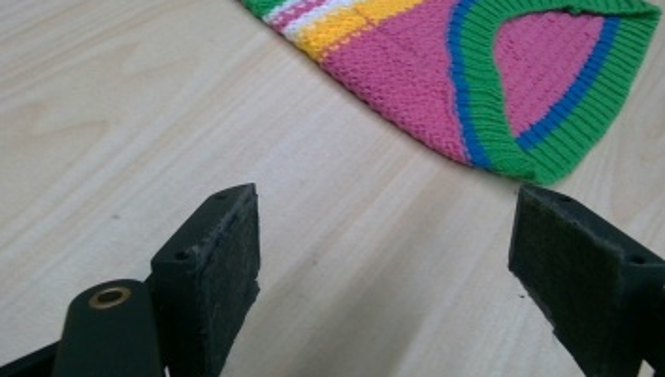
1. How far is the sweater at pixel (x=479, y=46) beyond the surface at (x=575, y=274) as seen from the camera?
4.1 in, approximately.
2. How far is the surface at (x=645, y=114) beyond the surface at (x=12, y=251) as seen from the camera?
2.3 in, approximately.
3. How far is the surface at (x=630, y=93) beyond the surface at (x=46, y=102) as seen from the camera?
1.5 in, approximately.
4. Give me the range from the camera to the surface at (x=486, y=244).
I'd say 5.5 in.
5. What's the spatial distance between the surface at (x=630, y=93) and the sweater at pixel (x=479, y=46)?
Around 3.0 in, point to point.
